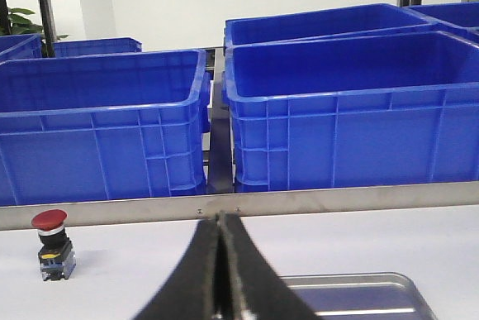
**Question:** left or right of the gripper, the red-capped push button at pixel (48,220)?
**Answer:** left

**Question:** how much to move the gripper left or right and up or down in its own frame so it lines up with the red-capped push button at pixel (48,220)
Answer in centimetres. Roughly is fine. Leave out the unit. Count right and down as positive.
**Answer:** -19, 18

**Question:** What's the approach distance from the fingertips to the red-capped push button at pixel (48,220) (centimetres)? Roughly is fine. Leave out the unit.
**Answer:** 30

